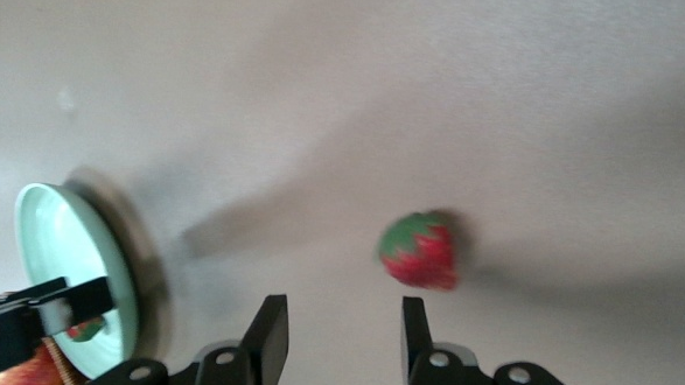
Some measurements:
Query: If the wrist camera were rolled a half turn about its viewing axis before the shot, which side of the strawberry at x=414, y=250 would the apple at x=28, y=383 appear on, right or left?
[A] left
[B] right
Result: [B] right
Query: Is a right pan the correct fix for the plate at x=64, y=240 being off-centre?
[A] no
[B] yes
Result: [A] no
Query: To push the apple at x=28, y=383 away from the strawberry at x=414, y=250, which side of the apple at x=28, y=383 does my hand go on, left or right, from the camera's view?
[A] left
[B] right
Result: [B] right
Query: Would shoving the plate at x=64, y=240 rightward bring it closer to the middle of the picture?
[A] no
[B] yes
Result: [B] yes
